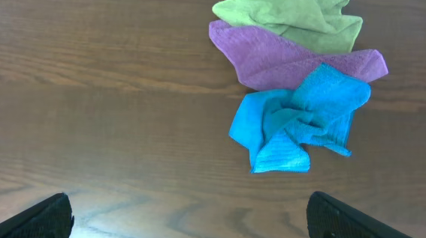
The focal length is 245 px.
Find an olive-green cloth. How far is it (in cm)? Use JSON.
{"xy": [293, 10], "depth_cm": 40.2}
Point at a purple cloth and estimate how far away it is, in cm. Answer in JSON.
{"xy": [286, 60], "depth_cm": 38.3}
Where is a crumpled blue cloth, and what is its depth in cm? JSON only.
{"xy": [297, 127], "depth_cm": 34.8}
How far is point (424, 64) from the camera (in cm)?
42.9
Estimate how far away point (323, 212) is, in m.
0.08
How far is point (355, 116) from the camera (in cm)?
40.7
